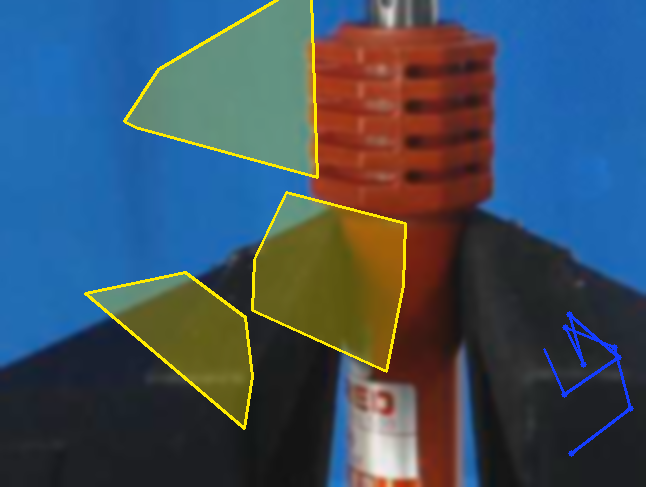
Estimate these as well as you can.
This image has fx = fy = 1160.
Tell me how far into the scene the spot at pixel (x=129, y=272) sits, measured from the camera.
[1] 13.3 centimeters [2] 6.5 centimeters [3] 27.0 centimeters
3
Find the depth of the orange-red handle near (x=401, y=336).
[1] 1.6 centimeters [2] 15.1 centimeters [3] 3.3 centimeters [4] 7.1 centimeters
2
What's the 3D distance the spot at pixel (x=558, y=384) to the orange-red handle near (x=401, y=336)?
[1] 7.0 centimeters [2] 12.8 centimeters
1
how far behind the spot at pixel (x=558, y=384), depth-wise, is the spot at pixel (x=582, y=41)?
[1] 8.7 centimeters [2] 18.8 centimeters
2
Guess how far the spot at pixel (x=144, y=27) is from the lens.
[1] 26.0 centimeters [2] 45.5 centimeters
1
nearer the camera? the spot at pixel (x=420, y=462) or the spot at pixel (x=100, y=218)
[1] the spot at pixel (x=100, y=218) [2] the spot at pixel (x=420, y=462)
2
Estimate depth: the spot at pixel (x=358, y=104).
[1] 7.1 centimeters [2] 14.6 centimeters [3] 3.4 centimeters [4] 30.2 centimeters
2
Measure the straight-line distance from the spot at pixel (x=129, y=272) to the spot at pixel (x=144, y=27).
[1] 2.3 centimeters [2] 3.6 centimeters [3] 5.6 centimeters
3
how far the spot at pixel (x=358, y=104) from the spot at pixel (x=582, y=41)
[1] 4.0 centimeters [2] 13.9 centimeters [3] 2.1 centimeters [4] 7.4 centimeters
2
